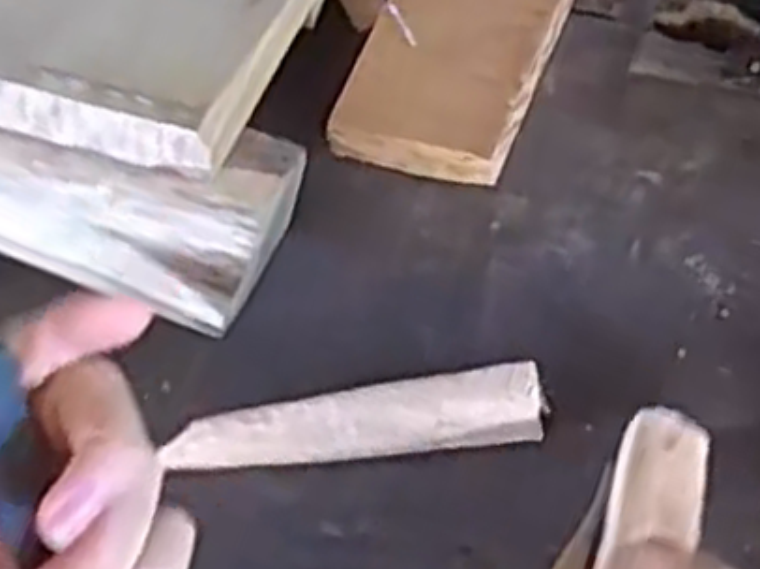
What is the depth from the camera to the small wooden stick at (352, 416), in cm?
41.5
